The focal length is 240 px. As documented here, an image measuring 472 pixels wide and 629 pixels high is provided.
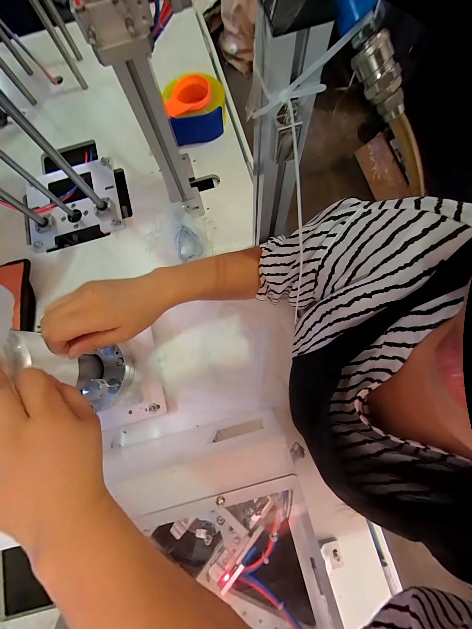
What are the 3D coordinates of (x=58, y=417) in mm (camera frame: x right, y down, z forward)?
(-134, 78, 183)

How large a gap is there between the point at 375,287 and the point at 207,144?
0.52m

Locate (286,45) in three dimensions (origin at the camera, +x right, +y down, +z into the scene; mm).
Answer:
(34, -182, 165)

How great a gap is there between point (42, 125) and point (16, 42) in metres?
0.17

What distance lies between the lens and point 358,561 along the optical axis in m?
0.39

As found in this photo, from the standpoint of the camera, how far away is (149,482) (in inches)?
9.71

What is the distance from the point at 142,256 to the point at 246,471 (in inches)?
17.57

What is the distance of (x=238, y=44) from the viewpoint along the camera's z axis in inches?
62.34

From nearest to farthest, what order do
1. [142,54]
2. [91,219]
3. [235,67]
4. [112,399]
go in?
[142,54]
[112,399]
[91,219]
[235,67]

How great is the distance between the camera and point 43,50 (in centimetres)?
55.3

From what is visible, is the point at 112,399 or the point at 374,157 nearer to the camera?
the point at 112,399

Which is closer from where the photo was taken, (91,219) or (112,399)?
(112,399)

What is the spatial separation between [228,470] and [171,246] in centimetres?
40.8

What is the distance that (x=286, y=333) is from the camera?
44.2 cm

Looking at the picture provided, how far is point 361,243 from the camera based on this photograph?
0.699 feet

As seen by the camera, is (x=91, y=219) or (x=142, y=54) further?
(x=91, y=219)

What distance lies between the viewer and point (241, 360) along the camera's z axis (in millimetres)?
449

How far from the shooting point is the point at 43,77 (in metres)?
0.61

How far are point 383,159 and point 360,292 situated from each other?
151.9 centimetres

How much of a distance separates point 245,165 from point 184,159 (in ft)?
0.44

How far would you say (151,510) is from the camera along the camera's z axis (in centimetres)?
24.2

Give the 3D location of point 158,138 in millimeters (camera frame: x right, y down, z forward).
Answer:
(-119, -269, 373)

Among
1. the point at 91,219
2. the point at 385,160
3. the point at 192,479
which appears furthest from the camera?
the point at 385,160
